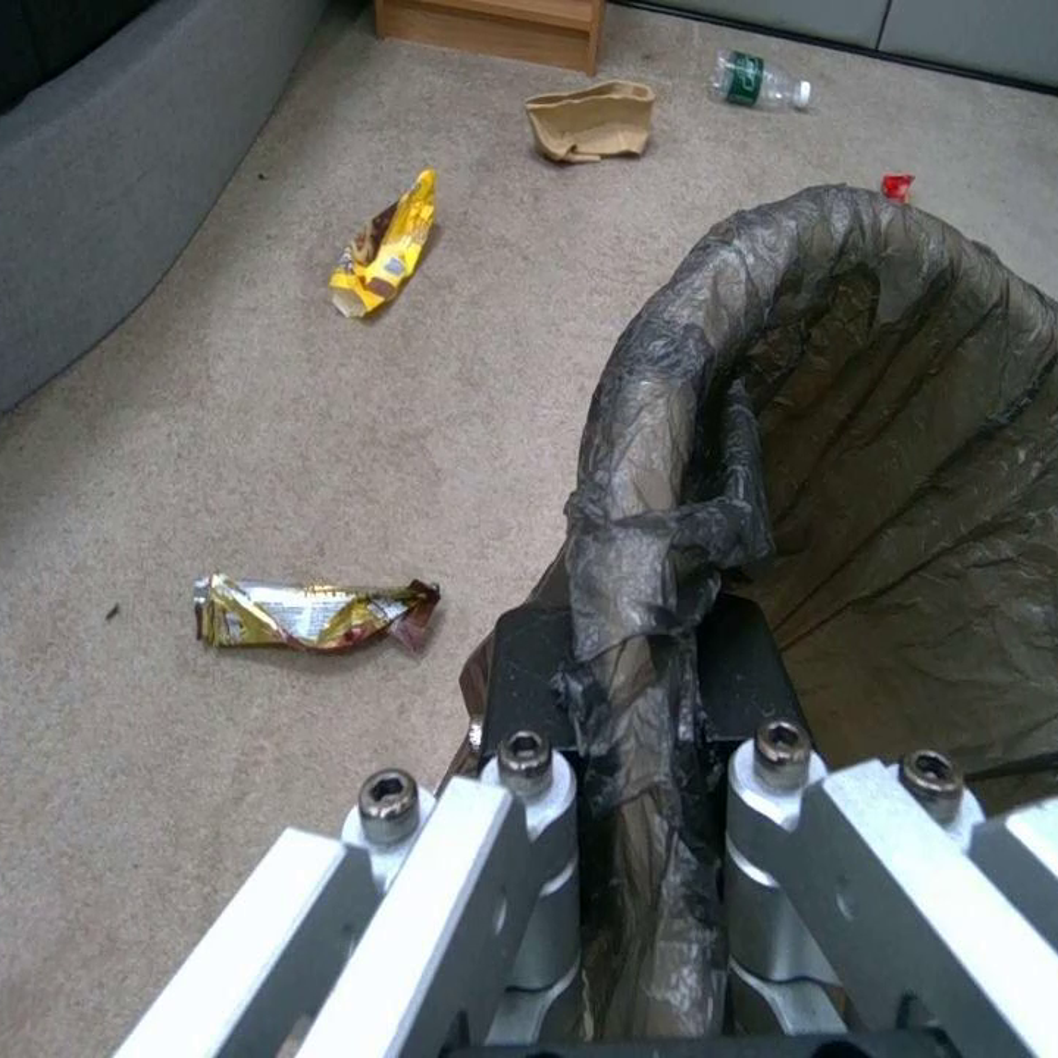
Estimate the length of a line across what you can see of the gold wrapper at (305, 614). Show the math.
Real span ≈ 18.0 cm
Opposite edges: (193, 610), (430, 619)
Apparent span = √((430 - 193)² + (619 - 610)²) = 237 px
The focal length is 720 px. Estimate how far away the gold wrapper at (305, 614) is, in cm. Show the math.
Distance from the camera = focal length · real span / apparent span = 720 · 18.0 / 237 = 54.7 cm
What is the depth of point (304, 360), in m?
0.75
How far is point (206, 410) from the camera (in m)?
0.70
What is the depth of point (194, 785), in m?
0.50
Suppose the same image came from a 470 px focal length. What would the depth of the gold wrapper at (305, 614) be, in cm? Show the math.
Distance from the camera = focal length · real span / apparent span = 470 · 18.0 / 237 = 35.7 cm
